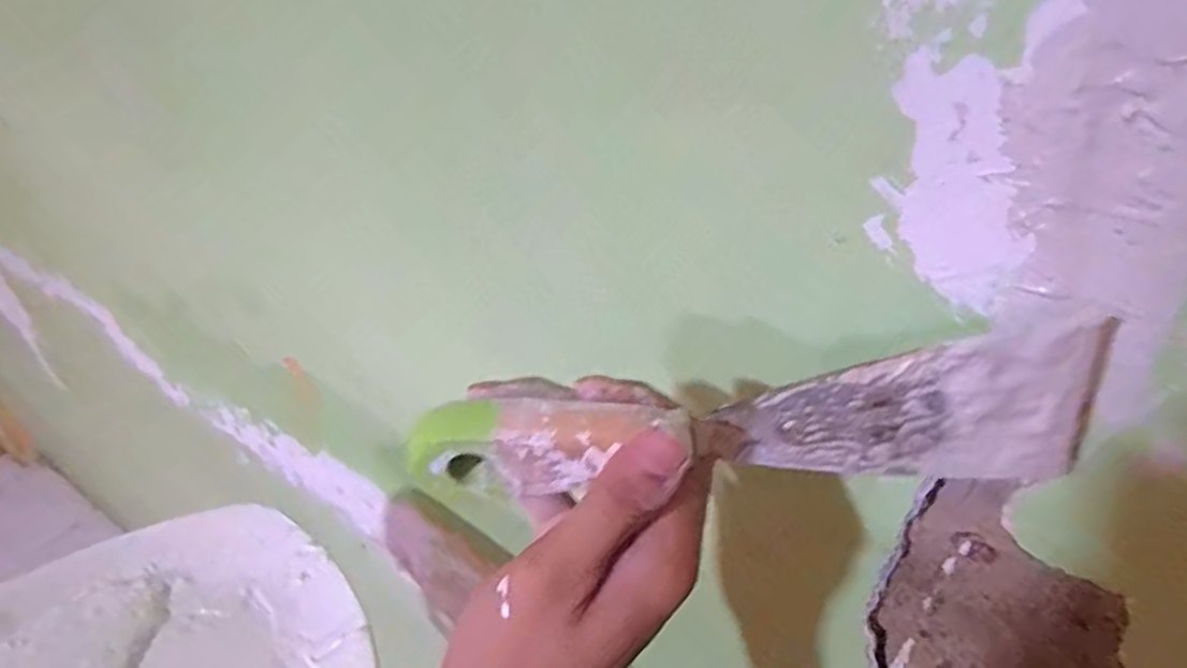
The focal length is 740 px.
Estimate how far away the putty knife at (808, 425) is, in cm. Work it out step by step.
Edge pixels: (417, 483), (1096, 393)
Actual size across the line of sight ≈ 20.9 cm
Size in pixels = √((1096 − 417)² + (483 − 393)²) = 685 px
Distance = focal length × actual size ÷ size in pixels = 740 × 20.9 ÷ 685 = 22.6 cm
